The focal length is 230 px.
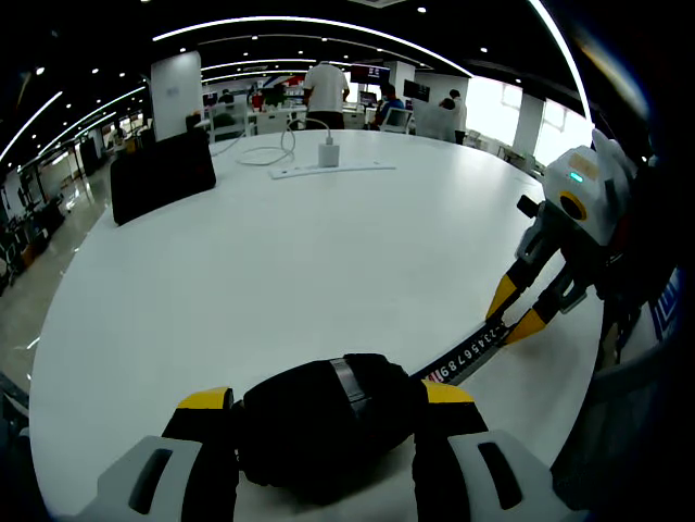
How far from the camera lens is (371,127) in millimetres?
2838

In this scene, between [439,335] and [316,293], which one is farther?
[316,293]

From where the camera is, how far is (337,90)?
230.8 centimetres

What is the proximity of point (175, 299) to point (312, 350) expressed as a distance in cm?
14.7

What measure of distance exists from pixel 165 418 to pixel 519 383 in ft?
0.967

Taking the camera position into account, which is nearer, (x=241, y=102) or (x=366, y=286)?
(x=366, y=286)

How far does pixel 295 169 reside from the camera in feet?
1.484

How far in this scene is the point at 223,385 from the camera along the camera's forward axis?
0.140m

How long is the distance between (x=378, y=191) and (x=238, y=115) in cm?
281.7

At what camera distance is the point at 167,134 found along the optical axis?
3.319 metres

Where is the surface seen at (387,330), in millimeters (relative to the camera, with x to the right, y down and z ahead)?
(44, 45, 186)

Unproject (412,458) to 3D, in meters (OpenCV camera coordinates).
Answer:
(0.051, 0.120, 0.110)

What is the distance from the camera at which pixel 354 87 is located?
3416mm

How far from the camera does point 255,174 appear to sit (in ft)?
1.426

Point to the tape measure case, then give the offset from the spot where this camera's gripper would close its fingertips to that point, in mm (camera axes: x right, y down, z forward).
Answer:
[327, 418], offset (-6, -13, -51)

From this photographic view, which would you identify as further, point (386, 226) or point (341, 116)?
point (341, 116)

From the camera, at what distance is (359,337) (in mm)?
180

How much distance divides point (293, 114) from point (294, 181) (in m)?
3.293
